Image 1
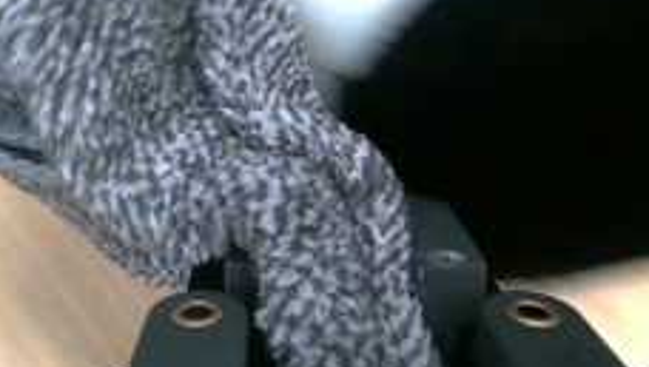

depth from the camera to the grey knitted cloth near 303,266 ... 0.075 meters.
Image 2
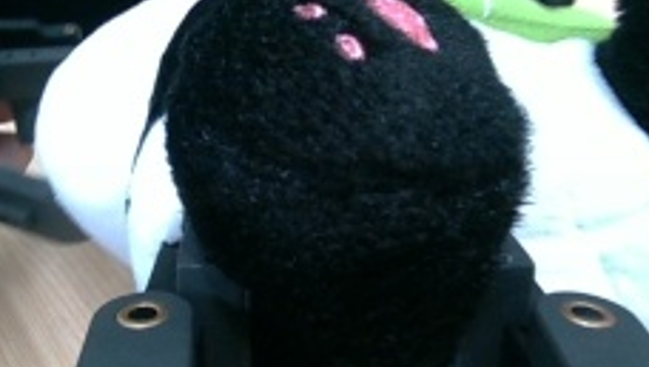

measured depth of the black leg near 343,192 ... 0.065 meters.
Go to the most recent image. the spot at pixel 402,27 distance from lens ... 0.069 meters.
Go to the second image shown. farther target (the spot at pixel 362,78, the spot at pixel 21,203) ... The spot at pixel 21,203.
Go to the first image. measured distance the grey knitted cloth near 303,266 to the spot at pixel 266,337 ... 0.010 meters.
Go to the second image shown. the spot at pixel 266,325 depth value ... 0.074 meters.
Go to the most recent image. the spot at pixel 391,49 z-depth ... 0.067 meters.
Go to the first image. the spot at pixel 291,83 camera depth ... 0.088 meters.
